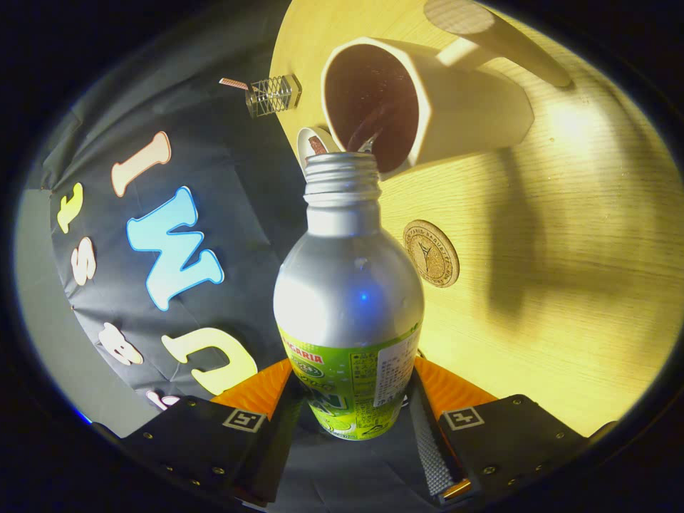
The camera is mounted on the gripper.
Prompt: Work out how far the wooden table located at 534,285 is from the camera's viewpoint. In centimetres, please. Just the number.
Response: 14.4

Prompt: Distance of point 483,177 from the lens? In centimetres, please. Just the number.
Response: 14.5

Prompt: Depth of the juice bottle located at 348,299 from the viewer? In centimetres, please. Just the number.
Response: 7.4

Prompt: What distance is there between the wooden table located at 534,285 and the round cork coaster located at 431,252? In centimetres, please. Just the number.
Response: 12.8

